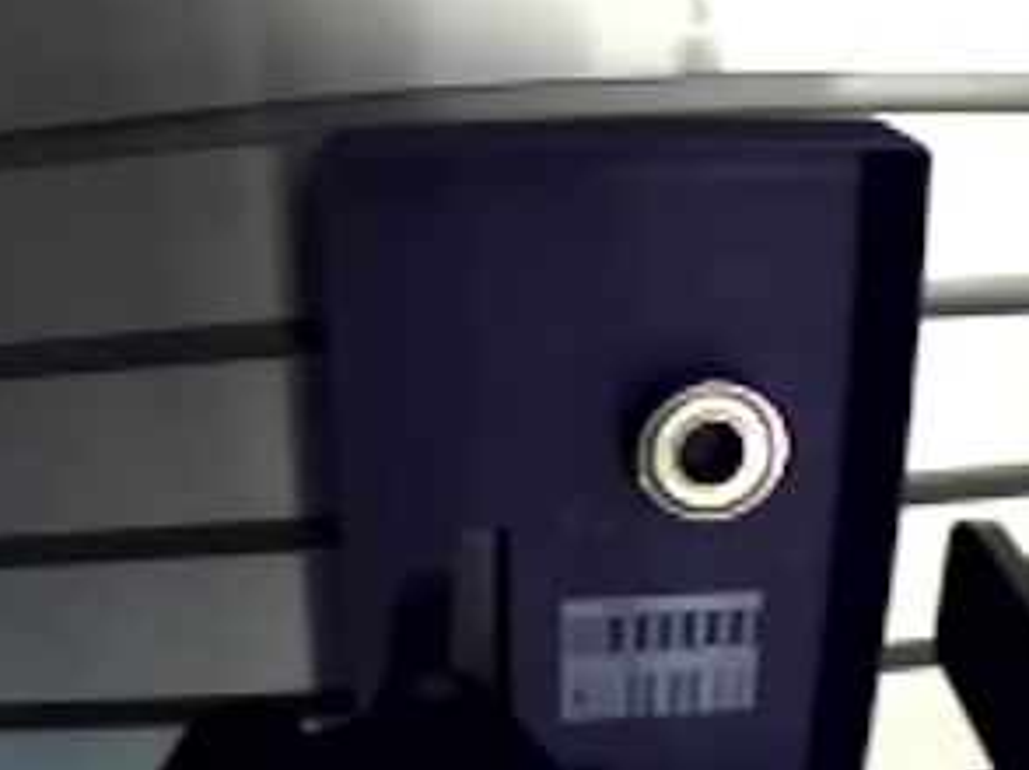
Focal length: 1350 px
longest side of the printed label = 5 cm.
the dark tray distance from viewpoint = 30 cm.
